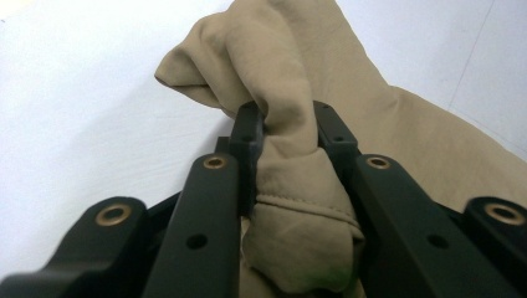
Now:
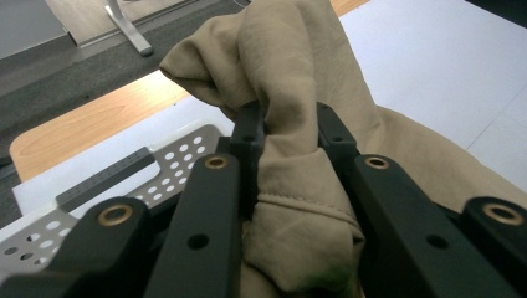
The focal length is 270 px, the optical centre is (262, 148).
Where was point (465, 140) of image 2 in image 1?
hidden
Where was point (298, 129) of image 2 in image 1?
moved
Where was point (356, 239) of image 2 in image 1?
on the gripper
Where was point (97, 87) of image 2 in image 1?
out of view
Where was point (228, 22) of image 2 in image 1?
moved
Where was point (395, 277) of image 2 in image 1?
on the gripper
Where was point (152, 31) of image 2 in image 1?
out of view
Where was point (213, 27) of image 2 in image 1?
moved
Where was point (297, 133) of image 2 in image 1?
moved
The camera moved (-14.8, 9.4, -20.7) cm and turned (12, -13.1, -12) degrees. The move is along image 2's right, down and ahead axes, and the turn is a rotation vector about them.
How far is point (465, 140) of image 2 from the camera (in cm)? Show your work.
In image 1: hidden, so can't triangulate
Depth ≈ 35.2 cm
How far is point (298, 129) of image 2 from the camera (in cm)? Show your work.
In image 1: it moved, so can't triangulate
Depth ≈ 8.8 cm
